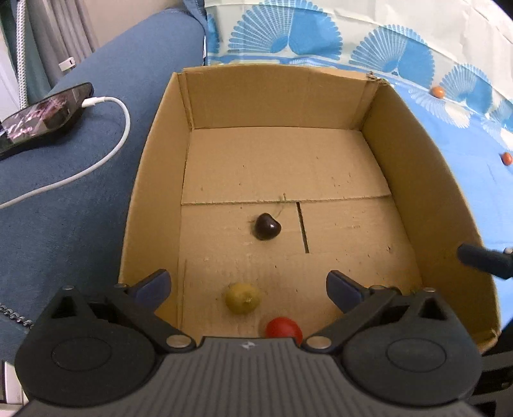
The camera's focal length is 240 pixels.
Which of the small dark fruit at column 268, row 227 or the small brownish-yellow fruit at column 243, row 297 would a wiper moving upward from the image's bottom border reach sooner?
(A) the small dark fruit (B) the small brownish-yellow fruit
B
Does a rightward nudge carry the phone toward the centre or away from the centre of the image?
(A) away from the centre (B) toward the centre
B
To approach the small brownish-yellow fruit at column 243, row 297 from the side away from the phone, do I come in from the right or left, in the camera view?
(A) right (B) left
A
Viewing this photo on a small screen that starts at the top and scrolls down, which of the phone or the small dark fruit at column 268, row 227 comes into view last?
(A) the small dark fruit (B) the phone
A
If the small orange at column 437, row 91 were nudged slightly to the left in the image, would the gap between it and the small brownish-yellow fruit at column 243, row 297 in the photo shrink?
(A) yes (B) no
A
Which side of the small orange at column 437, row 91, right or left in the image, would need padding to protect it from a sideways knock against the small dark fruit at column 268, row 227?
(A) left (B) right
A
